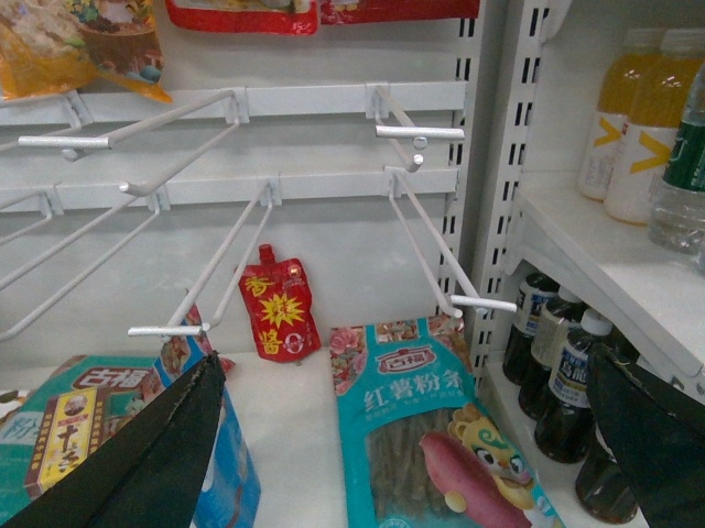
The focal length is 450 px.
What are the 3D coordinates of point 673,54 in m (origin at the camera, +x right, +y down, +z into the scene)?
(0.288, -0.206, 0.408)

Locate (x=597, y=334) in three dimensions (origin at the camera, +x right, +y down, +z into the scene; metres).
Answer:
(0.257, 0.067, 0.484)

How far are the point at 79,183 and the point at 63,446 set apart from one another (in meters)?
0.291

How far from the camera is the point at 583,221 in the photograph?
1.608ft

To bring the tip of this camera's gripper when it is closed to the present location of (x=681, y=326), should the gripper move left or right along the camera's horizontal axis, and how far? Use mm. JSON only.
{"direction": "right", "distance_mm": 227}

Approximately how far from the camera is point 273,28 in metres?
0.425

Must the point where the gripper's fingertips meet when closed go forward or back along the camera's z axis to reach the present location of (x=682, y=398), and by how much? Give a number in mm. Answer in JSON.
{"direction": "back", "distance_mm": 21}

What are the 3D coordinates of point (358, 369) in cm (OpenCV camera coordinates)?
(-0.7, 13.0, 60.5)

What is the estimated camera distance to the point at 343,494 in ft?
1.535

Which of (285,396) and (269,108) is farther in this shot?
(285,396)

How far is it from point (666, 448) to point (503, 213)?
56.3cm

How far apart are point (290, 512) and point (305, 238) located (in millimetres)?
324

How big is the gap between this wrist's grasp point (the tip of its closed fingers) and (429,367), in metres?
0.485

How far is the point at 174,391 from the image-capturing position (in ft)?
0.275

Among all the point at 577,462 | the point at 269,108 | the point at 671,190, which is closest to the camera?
the point at 671,190

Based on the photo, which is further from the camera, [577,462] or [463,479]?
[577,462]

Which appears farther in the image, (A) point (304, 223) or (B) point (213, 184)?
(A) point (304, 223)

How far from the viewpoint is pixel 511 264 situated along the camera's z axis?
61.4 centimetres

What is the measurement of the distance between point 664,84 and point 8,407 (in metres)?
0.844

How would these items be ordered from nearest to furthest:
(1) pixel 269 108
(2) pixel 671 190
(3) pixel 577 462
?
1. (2) pixel 671 190
2. (1) pixel 269 108
3. (3) pixel 577 462

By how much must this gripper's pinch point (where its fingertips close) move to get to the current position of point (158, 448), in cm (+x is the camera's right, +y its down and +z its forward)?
(-4.2, 0.6, -2.8)

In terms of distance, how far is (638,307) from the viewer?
1.151ft

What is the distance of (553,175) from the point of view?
22.89 inches

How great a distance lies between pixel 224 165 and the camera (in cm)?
51.8

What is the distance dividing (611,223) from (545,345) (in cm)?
17.4

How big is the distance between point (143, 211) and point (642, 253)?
55.6 cm

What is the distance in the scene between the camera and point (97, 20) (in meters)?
0.390
